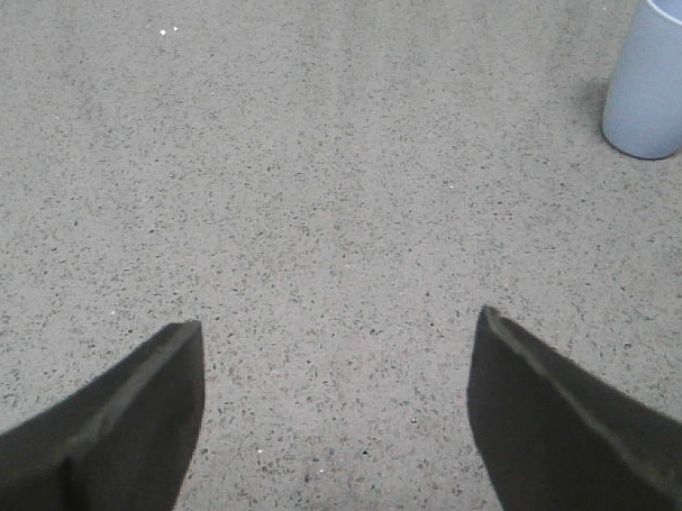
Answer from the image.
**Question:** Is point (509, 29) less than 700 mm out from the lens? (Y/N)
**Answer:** Y.

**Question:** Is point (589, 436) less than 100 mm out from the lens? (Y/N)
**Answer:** Y.

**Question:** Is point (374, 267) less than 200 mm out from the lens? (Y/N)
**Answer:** N.

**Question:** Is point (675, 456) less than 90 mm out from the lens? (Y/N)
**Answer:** Y.

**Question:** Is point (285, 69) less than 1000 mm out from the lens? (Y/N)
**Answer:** Y.

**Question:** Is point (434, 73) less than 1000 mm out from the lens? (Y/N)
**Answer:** Y.

